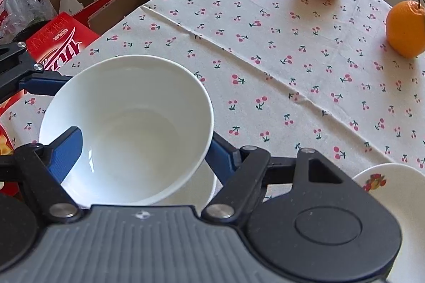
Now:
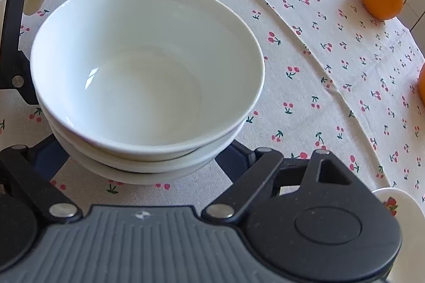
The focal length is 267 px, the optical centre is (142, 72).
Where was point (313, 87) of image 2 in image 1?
[282, 107]
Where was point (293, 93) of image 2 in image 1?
[266, 121]
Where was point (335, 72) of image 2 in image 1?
[301, 81]
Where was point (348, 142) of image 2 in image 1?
[328, 138]
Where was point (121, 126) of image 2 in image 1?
hidden
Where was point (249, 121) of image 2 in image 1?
hidden
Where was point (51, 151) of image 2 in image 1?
hidden
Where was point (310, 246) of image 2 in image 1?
on the gripper
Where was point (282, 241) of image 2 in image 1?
on the gripper
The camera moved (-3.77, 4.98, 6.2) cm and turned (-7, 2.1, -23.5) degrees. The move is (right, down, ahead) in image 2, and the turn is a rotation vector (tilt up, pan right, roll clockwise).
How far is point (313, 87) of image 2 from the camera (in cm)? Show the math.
Match in image 1: (282, 107)
Lens distortion: too large to triangulate
Depth ≈ 21.5 cm
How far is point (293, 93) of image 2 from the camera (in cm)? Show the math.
Match in image 1: (266, 121)
Lens distortion: too large to triangulate
Depth ≈ 21.1 cm
